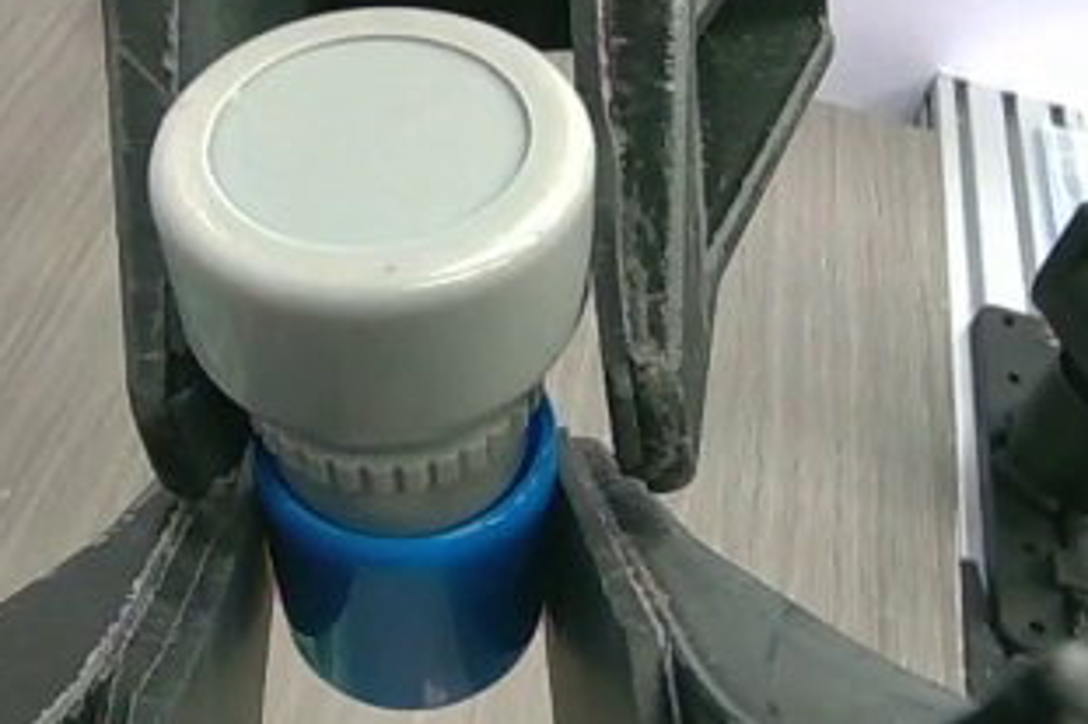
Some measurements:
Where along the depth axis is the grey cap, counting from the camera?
95 mm

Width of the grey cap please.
29 mm

